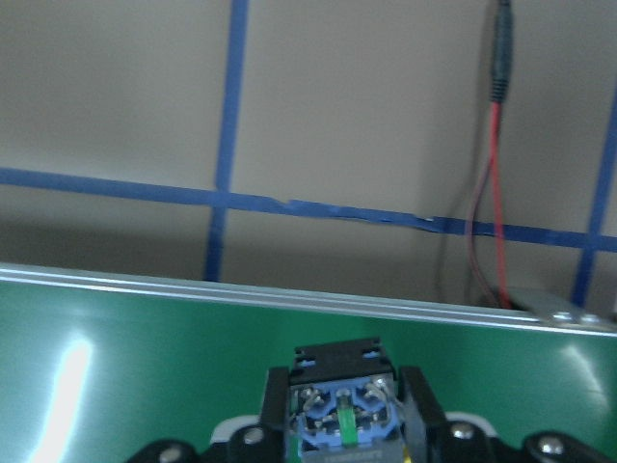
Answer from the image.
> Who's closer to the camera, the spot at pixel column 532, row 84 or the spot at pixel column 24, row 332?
The spot at pixel column 24, row 332, it seems.
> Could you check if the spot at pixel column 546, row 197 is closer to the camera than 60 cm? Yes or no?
Yes.
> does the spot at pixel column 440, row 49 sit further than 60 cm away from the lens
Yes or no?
No.
